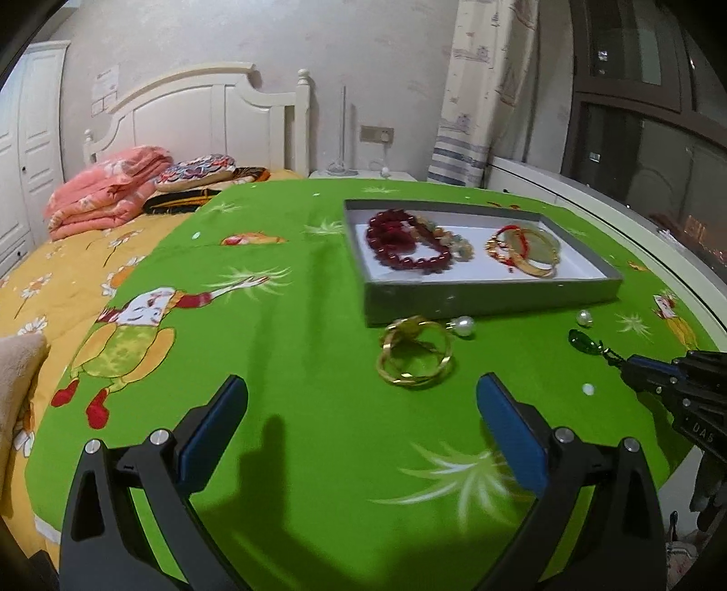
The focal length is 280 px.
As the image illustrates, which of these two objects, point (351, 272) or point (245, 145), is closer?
point (351, 272)

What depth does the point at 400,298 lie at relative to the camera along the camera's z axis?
0.17 m

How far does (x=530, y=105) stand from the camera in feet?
2.48

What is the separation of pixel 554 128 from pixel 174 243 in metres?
1.33

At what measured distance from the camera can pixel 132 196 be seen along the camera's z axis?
84.5 centimetres

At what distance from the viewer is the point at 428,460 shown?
11.0cm

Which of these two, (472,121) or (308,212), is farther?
(472,121)

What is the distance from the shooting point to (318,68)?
1014mm

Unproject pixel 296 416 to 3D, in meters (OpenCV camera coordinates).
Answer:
(-0.032, 0.057, 0.126)

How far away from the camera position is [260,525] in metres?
0.08

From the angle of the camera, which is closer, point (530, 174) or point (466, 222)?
point (466, 222)

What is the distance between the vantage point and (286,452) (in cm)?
11.0

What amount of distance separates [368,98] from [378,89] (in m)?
0.07

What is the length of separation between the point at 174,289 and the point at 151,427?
130 millimetres

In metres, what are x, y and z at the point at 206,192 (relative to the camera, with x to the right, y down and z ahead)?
(-0.568, -0.387, 0.857)

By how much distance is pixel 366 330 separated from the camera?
17.7 centimetres

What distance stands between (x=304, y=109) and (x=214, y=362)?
4.462ft

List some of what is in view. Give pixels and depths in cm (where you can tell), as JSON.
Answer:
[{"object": "white headboard", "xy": [205, 118], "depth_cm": 105.5}, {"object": "joined gold rings", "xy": [415, 359]}]
